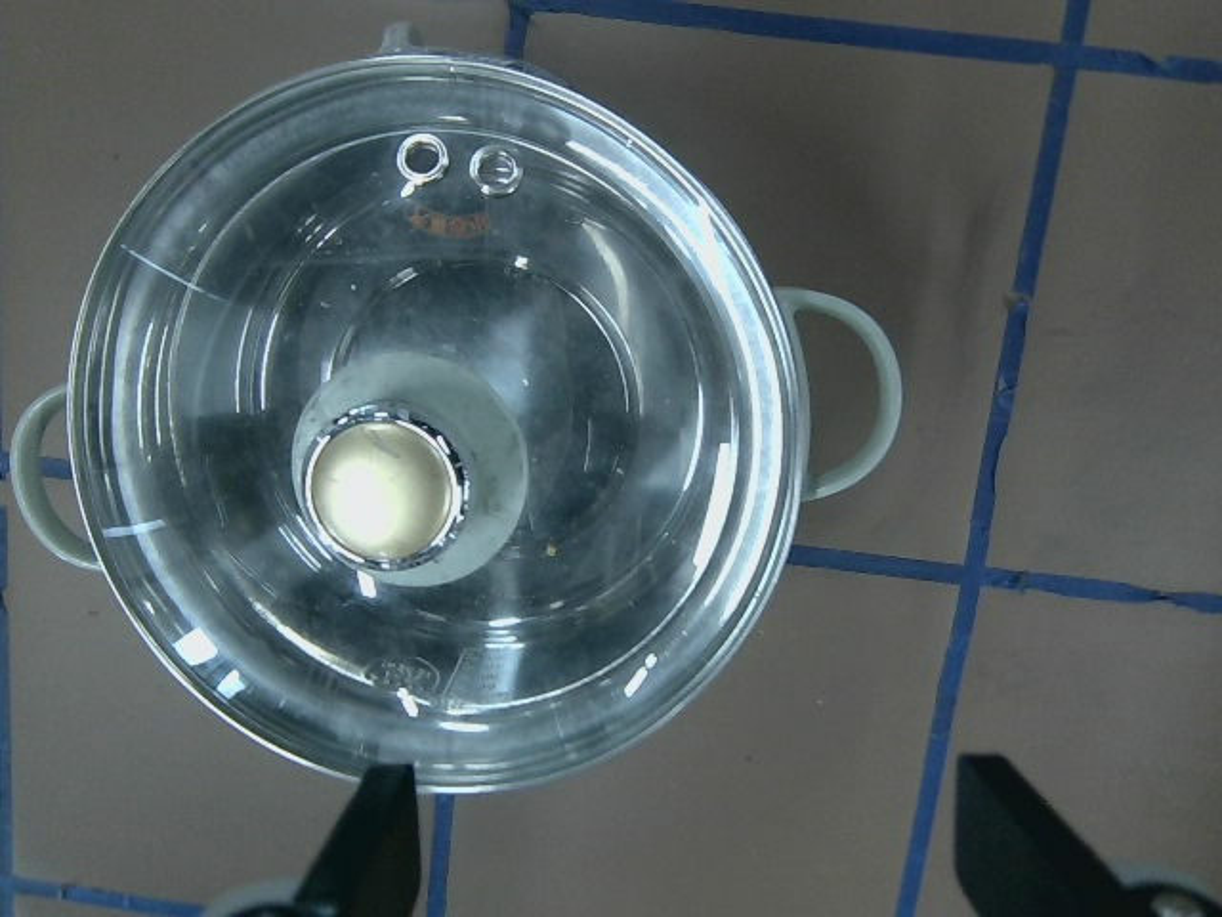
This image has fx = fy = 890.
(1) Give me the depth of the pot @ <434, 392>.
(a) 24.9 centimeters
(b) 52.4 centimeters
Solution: a
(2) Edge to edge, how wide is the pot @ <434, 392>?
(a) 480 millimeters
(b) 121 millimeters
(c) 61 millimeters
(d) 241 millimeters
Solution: d
